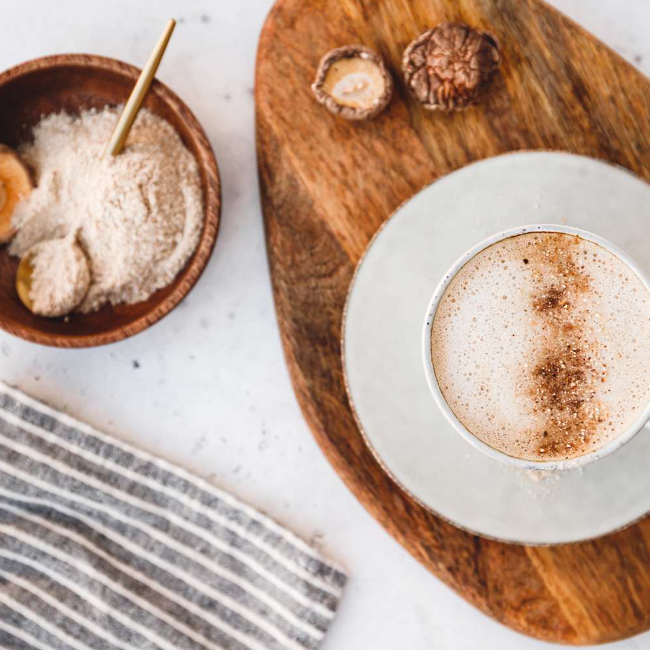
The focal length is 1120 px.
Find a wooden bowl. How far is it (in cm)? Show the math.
Pixel: (14, 128)
Edges: (47, 343), (61, 54)
Apparent size = sqrt((61 - 47)^2 + (343 - 54)^2) = 289 px
Real size: about 12.0 cm
Distance from the camera = focal length * real size / apparent size = 1120 * 12.0 / 289 = 46.5 cm
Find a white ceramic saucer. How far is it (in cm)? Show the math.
Pixel: (401, 364)
Edges: (451, 520), (607, 164)
Apparent size = sqrt((607 - 451)^2 + (520 - 164)^2) = 389 px
Real size: about 15.0 cm
Distance from the camera = focal length * real size / apparent size = 1120 * 15.0 / 389 = 43.2 cm
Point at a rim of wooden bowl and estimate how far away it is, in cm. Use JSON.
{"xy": [182, 274], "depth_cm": 46.7}
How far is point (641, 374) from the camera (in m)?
0.396
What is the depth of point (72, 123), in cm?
47.7
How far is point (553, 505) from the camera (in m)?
0.432
